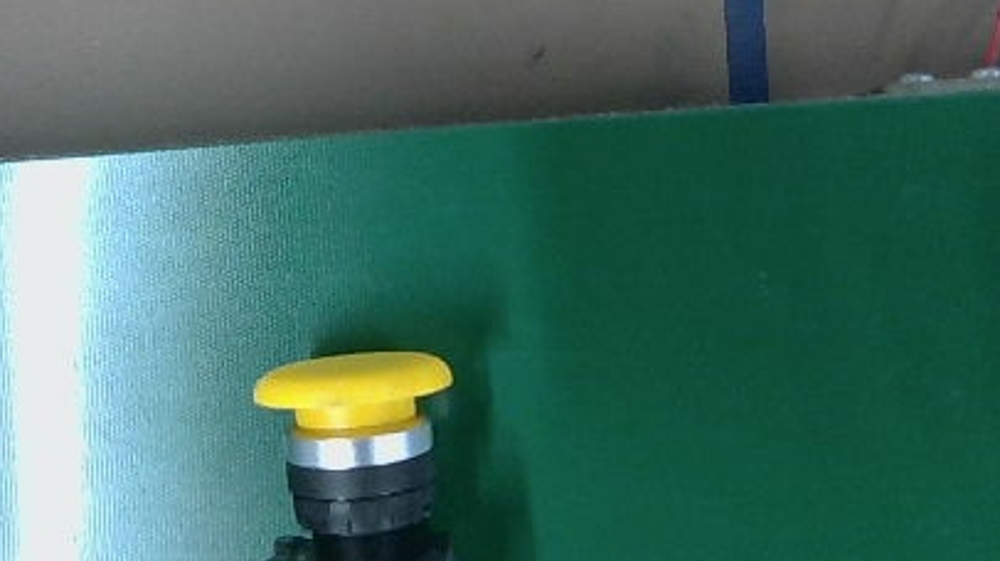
range to the yellow button at column 341, row 394 (cm): 21.8
the yellow button at column 341, row 394 longest dimension (cm): 3.6
